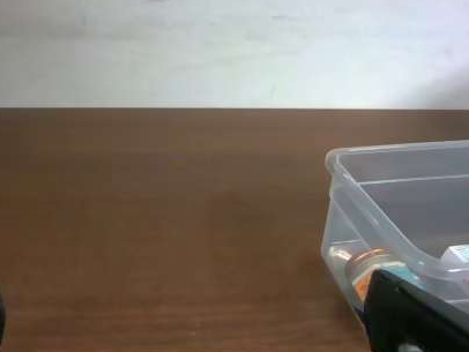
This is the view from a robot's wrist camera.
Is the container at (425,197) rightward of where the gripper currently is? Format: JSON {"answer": true}
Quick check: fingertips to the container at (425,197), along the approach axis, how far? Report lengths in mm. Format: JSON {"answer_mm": 214}
